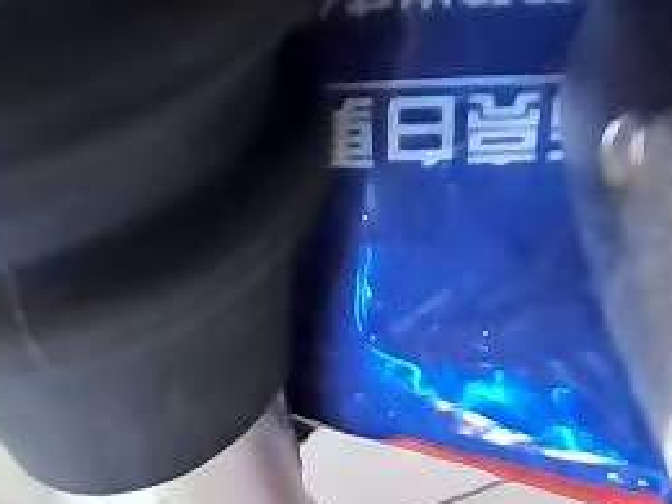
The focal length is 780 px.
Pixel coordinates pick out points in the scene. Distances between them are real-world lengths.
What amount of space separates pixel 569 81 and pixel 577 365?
2.5 centimetres

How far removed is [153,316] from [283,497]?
0.038 metres

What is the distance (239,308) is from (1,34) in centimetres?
3.3

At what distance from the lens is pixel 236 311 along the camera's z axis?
2.97 inches

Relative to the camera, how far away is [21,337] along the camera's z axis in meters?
0.070

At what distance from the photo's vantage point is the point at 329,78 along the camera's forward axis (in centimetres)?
7.6

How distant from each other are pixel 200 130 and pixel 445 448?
0.040m

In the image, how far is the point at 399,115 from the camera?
0.245ft

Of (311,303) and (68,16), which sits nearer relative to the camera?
(68,16)

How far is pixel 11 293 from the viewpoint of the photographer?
0.226ft

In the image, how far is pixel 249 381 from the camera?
83 mm

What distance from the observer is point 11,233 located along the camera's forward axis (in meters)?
0.066

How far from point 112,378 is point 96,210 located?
18 millimetres

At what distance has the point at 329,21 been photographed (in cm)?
7.4

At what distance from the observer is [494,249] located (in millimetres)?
74

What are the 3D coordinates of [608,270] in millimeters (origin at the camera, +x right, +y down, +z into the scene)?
(21, 2, 63)

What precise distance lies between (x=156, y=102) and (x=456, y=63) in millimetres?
27

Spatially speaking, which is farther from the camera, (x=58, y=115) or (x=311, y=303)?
(x=311, y=303)

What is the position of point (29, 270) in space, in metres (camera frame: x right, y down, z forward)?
(-0.027, 0.002, 0.069)

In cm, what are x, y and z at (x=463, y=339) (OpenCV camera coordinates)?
(1.2, 0.9, 7.8)
